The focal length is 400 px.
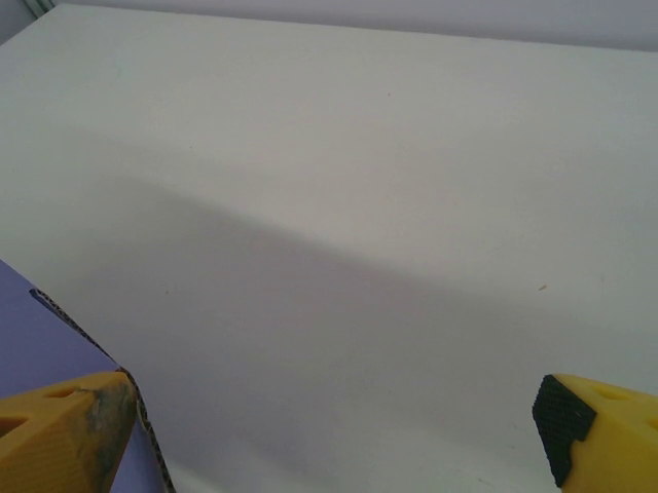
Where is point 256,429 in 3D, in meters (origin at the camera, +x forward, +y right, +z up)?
(0.232, -0.043, -0.107)

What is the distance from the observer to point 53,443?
0.231 ft

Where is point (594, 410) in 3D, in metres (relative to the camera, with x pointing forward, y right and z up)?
(0.074, 0.049, -0.031)

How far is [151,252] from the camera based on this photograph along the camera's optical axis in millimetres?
320

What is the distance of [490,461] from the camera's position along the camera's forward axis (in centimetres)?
20.6

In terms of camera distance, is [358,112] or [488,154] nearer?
[488,154]

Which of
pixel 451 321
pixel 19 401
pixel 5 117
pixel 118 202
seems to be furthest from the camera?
pixel 5 117

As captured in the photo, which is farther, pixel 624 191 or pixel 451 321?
pixel 624 191

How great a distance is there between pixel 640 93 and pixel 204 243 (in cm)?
38.2

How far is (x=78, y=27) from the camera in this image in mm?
586

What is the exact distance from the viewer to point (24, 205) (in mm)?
376

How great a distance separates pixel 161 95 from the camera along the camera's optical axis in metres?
0.45

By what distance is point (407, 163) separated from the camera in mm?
331

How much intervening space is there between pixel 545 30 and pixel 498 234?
0.25 m

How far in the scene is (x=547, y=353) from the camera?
0.23 m

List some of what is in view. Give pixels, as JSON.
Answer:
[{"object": "card", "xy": [41, 354]}]

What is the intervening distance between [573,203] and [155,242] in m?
0.32

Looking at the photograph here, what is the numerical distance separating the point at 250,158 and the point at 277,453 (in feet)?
0.80
